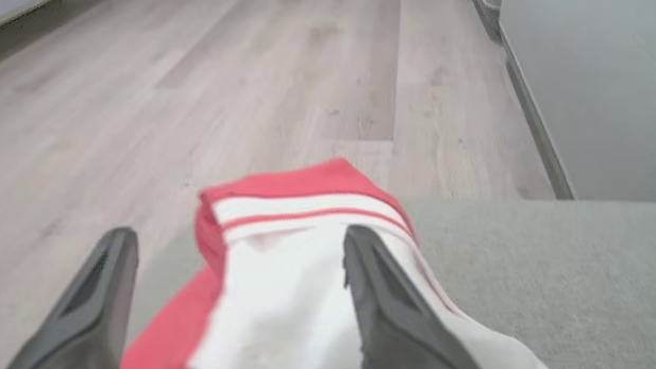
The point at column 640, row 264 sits 32 centimeters from the camera.
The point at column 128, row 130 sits 132 centimeters from the camera.
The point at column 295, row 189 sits 18 centimeters from the camera.
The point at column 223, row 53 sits 179 centimeters from the camera.
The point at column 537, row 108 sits 105 centimeters from the camera.
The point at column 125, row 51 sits 187 centimeters from the camera.
